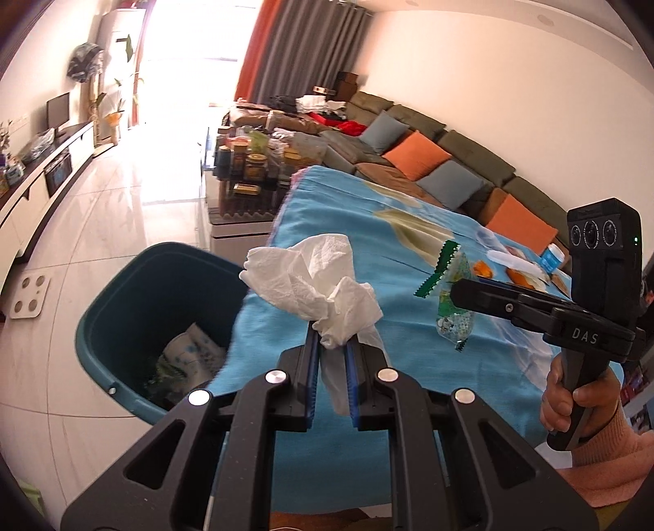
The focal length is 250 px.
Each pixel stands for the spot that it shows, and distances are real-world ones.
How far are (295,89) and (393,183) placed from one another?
8.101ft

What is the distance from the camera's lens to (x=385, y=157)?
192.5 cm

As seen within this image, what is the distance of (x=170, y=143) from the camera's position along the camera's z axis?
2.04m

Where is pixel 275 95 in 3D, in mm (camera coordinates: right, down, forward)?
(-731, -2264, 2815)

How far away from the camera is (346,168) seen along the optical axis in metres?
1.83

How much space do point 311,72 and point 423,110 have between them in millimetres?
1786

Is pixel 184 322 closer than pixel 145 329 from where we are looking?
No

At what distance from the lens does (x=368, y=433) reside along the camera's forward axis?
12.5 cm

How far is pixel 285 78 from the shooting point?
105.99 inches

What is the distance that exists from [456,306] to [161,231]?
1.45 metres

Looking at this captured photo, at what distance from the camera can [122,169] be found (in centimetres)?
148.0

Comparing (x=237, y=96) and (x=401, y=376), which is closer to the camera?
(x=401, y=376)

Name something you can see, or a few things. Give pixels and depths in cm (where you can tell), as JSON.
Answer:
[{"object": "small blue-capped cup", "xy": [552, 255]}, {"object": "crumpled white tissue", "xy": [311, 282], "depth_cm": 11.9}, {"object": "sofa", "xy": [475, 154], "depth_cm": 154.1}, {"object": "dark teal trash bin", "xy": [123, 302], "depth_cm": 19.4}]

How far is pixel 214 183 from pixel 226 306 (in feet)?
2.71

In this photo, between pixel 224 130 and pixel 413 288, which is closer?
pixel 413 288

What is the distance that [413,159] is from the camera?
1.75 meters

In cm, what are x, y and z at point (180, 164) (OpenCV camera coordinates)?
(-127.3, -83.8, 176.3)

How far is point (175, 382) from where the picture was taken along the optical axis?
243mm
